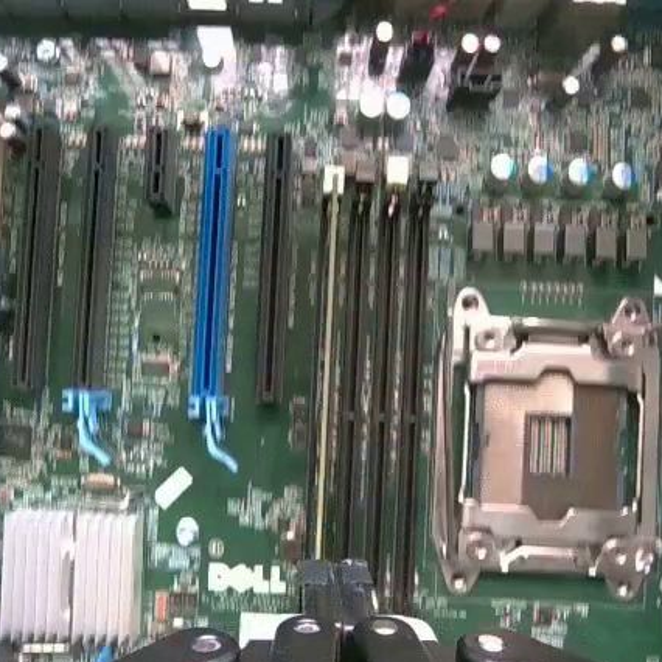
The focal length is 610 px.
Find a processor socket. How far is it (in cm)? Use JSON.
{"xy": [547, 403], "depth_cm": 20.6}
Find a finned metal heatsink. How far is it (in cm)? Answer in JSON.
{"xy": [72, 575], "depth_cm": 20.0}
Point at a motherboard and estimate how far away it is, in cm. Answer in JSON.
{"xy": [341, 280], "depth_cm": 20.9}
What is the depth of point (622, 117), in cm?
21.3
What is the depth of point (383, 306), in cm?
20.8
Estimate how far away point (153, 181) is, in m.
0.204
